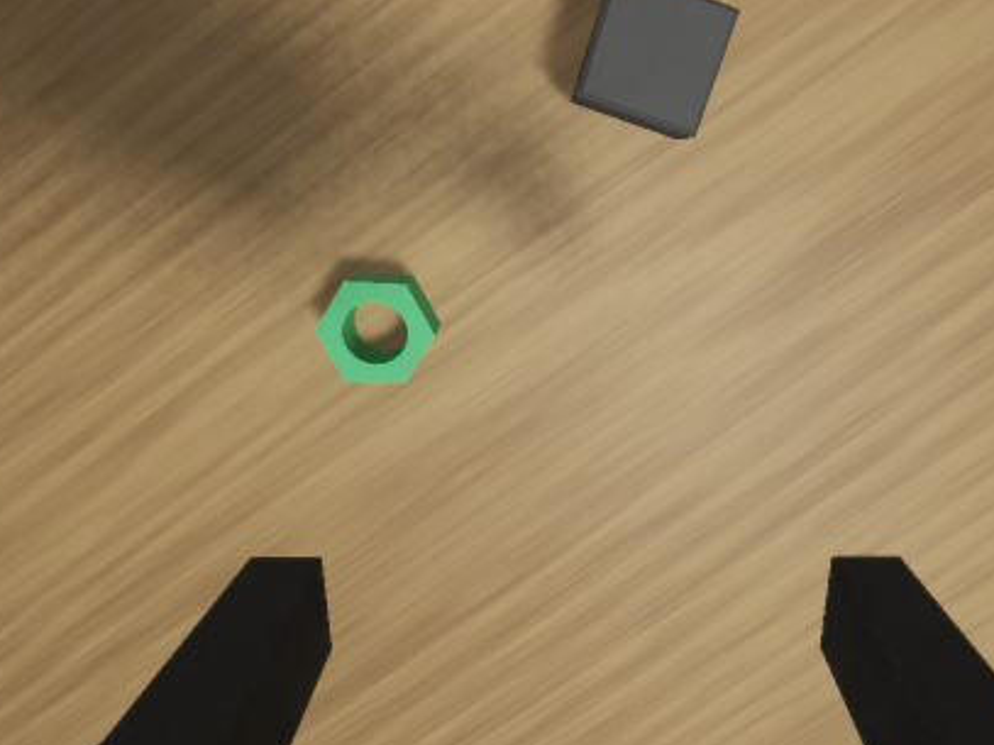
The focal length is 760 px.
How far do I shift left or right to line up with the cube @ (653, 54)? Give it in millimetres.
right 17 mm
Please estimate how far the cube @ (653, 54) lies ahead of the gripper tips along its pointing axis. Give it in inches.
3.8 in
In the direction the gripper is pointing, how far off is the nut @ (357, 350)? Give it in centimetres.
10.8 cm
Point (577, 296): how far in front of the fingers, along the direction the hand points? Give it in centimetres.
12.0 cm
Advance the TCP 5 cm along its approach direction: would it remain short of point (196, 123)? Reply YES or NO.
YES
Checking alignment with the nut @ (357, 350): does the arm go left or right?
left
